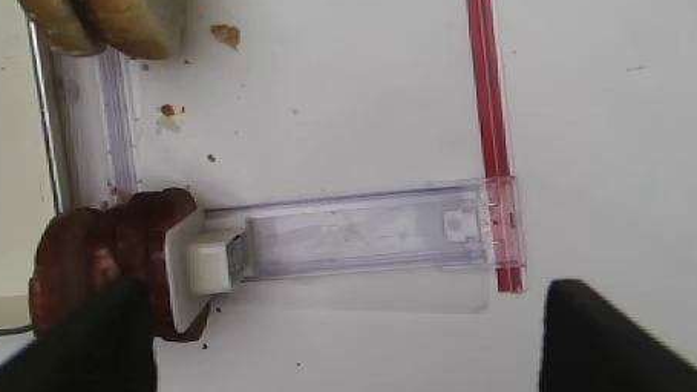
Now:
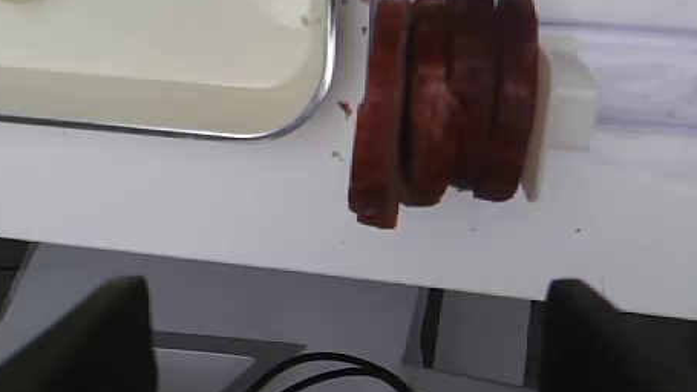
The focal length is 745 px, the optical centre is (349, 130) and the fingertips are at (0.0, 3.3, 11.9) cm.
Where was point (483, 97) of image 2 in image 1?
[137, 263]
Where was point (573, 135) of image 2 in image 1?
[212, 281]
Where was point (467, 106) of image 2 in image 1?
[126, 271]
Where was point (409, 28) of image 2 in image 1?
[88, 227]
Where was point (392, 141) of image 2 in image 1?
[70, 303]
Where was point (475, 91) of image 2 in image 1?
[131, 260]
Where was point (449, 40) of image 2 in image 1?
[114, 230]
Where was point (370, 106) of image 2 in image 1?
[44, 279]
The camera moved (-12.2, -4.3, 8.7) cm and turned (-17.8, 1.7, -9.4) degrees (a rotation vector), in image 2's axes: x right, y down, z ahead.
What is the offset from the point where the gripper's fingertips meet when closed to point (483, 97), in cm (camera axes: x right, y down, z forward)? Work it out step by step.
Same point in image 1: (137, 263)
Lens distortion: small
Without the rotation = (137, 263) rotated by (17.8, -1.7, 9.4) degrees = (113, -8)
Shift in x = 113 - 483 = -370 px
Pixels from centre = 113 - 349 = -236 px
Depth = (focal length · move right - pixels from centre · move ahead) / shift = (745 · (-12.2) - (-236) · 8.7) / (-370) = (-9089 - (-2053.2)) / (-370) = -7035.8 / (-370) = 19.0 cm
Right of the camera = (x - centre x) · depth / focal length = (483 - 349) · 19.0 / 745 = 3.4 cm
Down from the camera = (y - centre y) · depth / focal length = (97 - 130) · 19.0 / 745 = -0.8 cm
From the fingertips = (right, down, depth) - fingertips = (3.4, -0.8, 19.0) - (0.0, 3.3, 11.9) = (3.4, -4.1, 7.1) cm
Between the fingers? no
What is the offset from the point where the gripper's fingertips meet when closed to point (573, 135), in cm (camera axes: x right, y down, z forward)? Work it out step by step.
Same point in image 1: (212, 281)
Lens distortion: small
Without the rotation = (212, 281) rotated by (17.8, -1.7, 9.4) degrees = (187, 22)
Shift in x = 187 - 573 = -386 px
Pixels from centre = 187 - 349 = -162 px
Depth = (focal length · move right - pixels from centre · move ahead) / shift = (745 · (-12.2) - (-162) · 8.7) / (-386) = (-9089 - (-1409.4)) / (-386) = -7679.6 / (-386) = 19.9 cm
Right of the camera = (x - centre x) · depth / focal length = (573 - 349) · 19.9 / 745 = 6.0 cm
Down from the camera = (y - centre y) · depth / focal length = (135 - 130) · 19.9 / 745 = 0.1 cm
From the fingertips = (right, down, depth) - fingertips = (6.0, 0.1, 19.9) - (0.0, 3.3, 11.9) = (6.0, -3.2, 8.0) cm
Between the fingers? no
